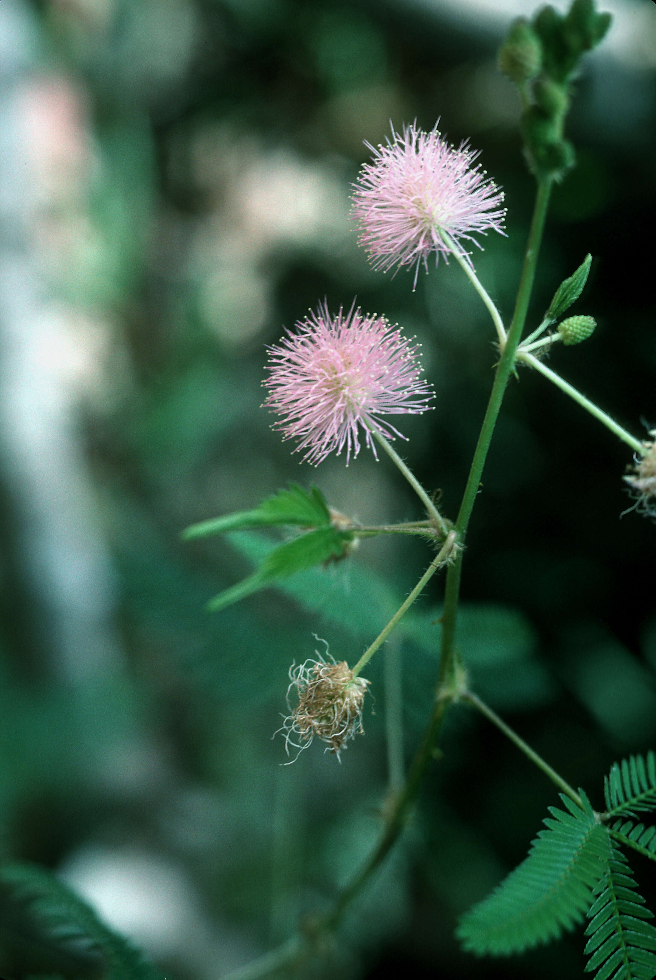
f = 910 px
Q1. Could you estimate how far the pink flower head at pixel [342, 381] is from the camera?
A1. I'd estimate 11.1 cm.

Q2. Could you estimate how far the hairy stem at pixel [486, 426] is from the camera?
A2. I'd estimate 10.5 cm.

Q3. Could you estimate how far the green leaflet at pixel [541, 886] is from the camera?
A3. I'd estimate 10.6 cm.

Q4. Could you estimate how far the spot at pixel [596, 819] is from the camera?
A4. I'd estimate 11.1 cm.

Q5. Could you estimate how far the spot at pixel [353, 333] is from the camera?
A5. I'd estimate 11.3 cm.

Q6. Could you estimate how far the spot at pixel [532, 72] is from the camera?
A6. I'd estimate 9.5 cm.

